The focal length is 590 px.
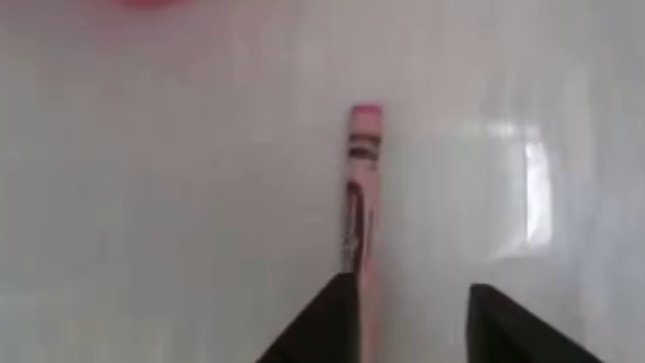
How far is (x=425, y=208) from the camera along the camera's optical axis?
0.178m

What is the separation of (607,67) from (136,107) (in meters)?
0.148

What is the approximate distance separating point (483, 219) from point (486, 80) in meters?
0.044

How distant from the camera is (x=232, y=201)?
0.603ft

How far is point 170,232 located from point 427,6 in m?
0.107

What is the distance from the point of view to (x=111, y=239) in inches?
7.23

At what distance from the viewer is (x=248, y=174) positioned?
18.4cm

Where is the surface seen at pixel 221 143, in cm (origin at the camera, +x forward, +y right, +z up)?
(18.6, -3.1, 1.2)

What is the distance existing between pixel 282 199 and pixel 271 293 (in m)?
0.029

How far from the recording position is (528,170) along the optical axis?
178 mm

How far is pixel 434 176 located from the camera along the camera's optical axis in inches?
7.05

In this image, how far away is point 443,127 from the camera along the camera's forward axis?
0.181 m

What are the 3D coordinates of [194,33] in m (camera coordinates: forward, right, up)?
(0.189, -0.040, 0.046)

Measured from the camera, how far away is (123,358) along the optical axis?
177 millimetres
